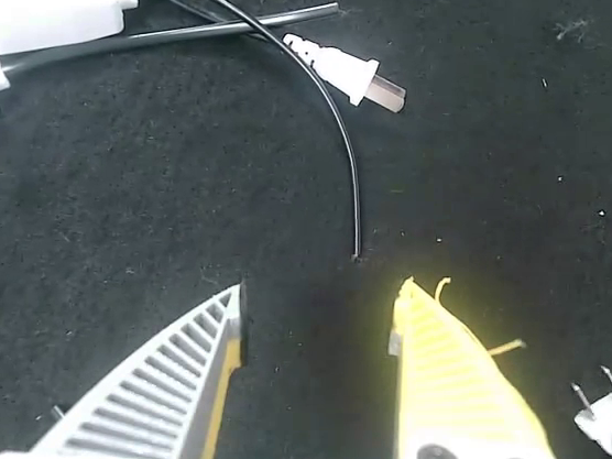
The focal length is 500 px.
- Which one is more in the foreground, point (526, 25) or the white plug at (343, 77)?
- the white plug at (343, 77)
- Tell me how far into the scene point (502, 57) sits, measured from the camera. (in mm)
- 223 mm
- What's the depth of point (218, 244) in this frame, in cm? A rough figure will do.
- 18 cm
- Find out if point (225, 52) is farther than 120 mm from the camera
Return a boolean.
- true
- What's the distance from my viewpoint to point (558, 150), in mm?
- 216 mm
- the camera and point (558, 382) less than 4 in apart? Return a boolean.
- false
